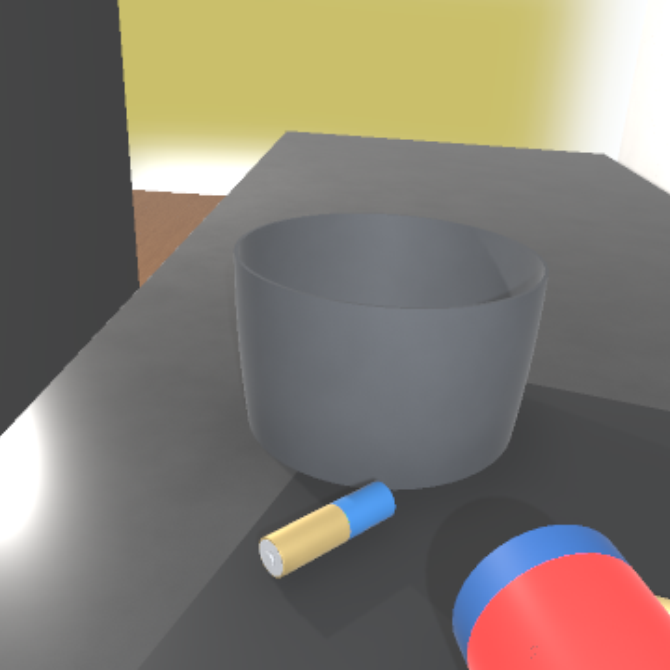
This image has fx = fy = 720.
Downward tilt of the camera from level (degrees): 24
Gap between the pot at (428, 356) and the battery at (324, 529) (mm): 13
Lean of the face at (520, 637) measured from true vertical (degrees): 39
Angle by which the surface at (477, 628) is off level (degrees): 74
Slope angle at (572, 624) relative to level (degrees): 24
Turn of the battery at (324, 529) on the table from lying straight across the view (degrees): 40
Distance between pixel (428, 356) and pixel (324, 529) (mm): 90
